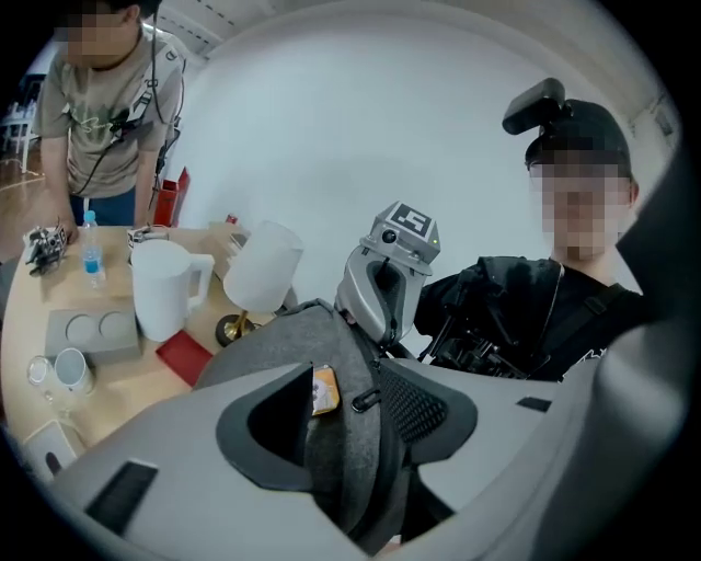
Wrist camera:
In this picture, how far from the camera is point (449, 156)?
498 mm

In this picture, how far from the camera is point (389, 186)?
586 mm

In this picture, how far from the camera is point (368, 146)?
592 mm

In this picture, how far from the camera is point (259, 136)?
761 mm

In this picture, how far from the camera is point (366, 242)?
194 mm

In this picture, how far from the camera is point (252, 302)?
329 mm

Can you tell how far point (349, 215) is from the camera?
641 mm

